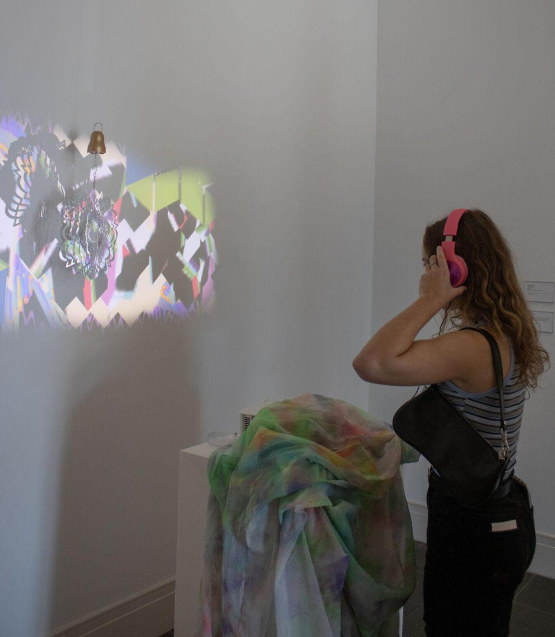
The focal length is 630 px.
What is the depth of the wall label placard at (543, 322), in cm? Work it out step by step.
Edges: (543, 311), (543, 333)
Actual size ≈ 11.3 cm
Apparent size = 333 - 311 = 22 px
Depth = focal length · actual size / apparent size = 630 · 11.3 / 22 = 323.6 cm
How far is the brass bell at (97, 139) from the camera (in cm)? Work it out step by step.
Edges: (99, 122), (95, 154)
Actual size ≈ 11.1 cm
Apparent size = √((99 - 95)² + (154 - 122)²) = 32 px
Depth = focal length · actual size / apparent size = 630 · 11.1 / 32 = 218.5 cm
